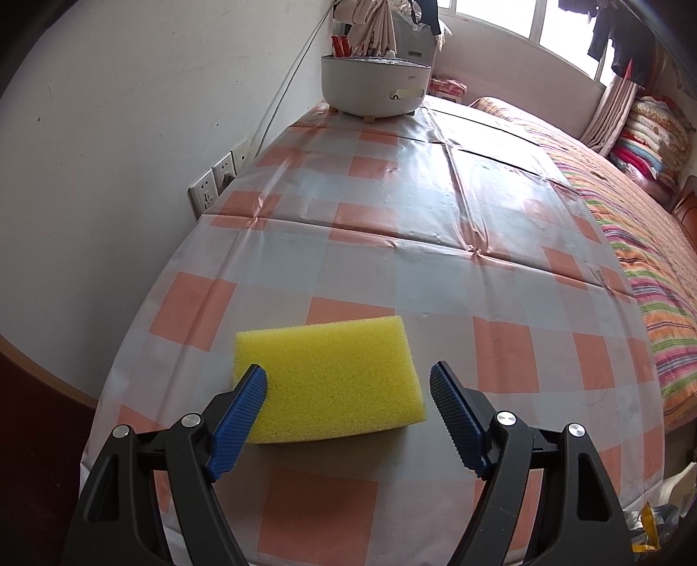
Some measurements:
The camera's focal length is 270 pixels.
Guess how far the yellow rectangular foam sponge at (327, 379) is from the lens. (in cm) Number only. 12.1
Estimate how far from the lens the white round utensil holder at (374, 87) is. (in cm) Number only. 33.6
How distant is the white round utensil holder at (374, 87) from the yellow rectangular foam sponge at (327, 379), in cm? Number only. 43.7
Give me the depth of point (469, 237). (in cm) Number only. 23.0
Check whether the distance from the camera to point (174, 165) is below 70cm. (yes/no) yes
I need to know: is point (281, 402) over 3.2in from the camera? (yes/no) yes
